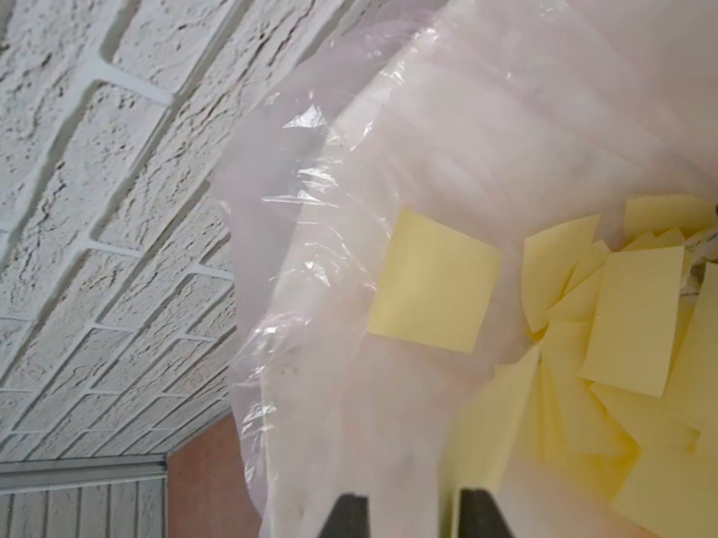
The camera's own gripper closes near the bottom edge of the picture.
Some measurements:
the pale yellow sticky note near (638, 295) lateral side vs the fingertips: Right.
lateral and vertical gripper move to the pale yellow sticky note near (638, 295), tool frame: Right 12.4 centimeters, down 6.0 centimeters.
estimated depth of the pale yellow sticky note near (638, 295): 28.0 centimeters.
